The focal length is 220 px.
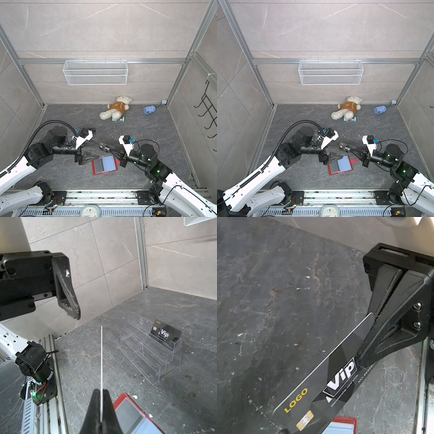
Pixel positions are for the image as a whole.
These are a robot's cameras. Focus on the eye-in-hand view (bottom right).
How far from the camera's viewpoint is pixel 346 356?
0.155 metres

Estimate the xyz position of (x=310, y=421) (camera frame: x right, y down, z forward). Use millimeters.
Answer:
(-8, 57, 151)

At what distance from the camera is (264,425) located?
0.390 meters

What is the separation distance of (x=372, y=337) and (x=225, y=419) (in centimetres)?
32.3

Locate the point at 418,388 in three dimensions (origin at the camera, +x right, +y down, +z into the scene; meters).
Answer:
(0.189, 0.121, 0.421)

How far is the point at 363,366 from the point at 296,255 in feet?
1.767

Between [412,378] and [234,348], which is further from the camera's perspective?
[234,348]

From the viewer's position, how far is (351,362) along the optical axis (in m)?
0.159

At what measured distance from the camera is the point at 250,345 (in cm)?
47.5

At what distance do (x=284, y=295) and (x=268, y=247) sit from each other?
180 millimetres

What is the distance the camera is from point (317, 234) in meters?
0.782

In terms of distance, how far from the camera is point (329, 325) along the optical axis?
508mm

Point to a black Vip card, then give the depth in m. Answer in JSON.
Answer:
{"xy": [322, 389], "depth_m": 0.149}

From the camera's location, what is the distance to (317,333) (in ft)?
1.622

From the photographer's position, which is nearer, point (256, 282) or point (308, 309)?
point (308, 309)

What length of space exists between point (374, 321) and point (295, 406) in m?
0.074

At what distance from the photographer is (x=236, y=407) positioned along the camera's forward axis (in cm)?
40.8

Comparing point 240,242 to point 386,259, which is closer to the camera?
point 386,259
